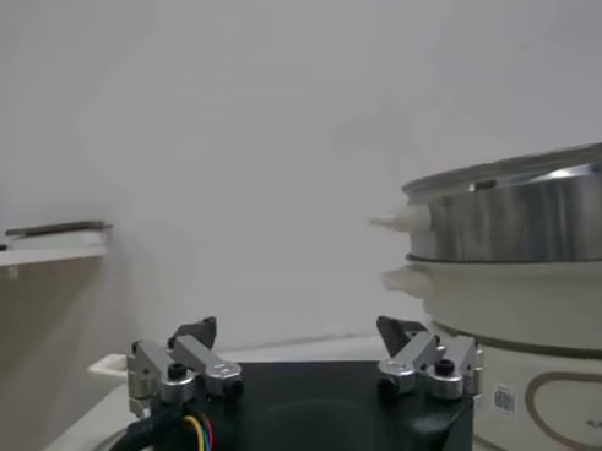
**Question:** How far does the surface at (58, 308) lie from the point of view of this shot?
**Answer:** 72.5 centimeters

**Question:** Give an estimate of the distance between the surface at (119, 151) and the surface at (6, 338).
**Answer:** 41.8 centimeters

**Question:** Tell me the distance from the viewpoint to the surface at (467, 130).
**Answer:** 70.1 centimeters

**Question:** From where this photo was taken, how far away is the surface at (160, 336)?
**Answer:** 72.5 centimeters

